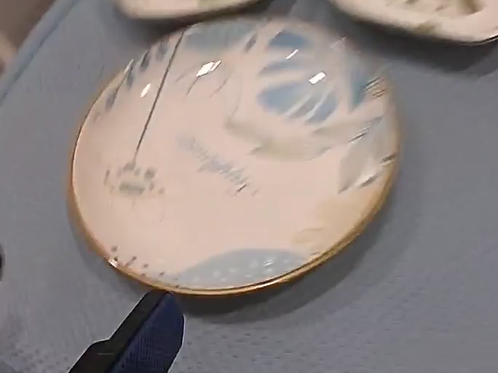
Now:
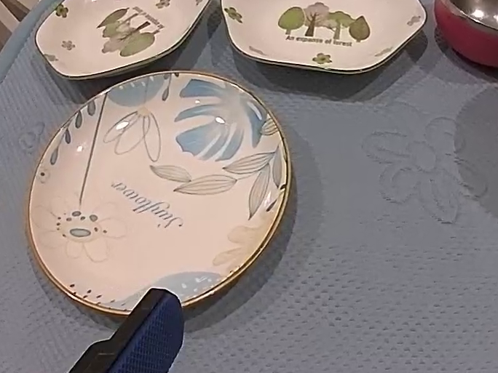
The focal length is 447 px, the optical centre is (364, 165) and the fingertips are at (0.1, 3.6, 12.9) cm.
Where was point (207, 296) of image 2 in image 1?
[279, 281]
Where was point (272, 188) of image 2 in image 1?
[372, 160]
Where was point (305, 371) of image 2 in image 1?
out of view
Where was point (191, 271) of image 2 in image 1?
[263, 248]
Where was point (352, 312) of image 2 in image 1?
[448, 319]
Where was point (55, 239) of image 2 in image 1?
[101, 193]
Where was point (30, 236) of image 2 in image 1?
[72, 187]
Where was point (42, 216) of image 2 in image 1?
[89, 165]
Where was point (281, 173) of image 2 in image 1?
[386, 143]
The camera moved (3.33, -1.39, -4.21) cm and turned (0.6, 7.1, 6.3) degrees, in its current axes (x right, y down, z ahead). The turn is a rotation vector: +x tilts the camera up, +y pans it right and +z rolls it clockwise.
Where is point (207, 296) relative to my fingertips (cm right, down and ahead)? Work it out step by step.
Match in image 1: (279, 281)
Lens distortion: too large to triangulate
Depth: about 23.9 cm
Right of the camera: about -9.1 cm
Down from the camera: about 7.5 cm
From the fingertips = (right, down, depth) - fingertips = (-9.1, 7.5, 23.9) - (0.1, 3.6, 12.9) = (-9.2, 3.9, 11.0) cm
Between the fingers? no
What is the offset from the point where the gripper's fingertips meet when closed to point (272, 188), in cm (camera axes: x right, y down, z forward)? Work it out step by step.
Match in image 1: (372, 160)
Lens distortion: small
Corrected for the turn = (372, 160) rotated by (-0.6, -7.1, -6.3) degrees = (316, 167)
Disparity in x = 316 - 272 = 44 px
Pixels from centre = 316 - 364 = -48 px
Depth = (focal length * move right - pixels from centre * move ahead) / disparity = (447 * 3.33 - (-48) * (-4.21)) / 44 = (1488.51 - 202.08) / 44 = 1286.43 / 44 = 29.2 cm
Right of the camera = (x - centre x) * depth / focal length = (272 - 364) * 29.2 / 447 = -6.0 cm
Down from the camera = (y - centre y) * depth / focal length = (188 - 165) * 29.2 / 447 = 1.5 cm
From the fingertips = (right, down, depth) - fingertips = (-6.0, 1.5, 29.2) - (0.1, 3.6, 12.9) = (-6.1, -2.1, 16.3) cm
Between the fingers? no
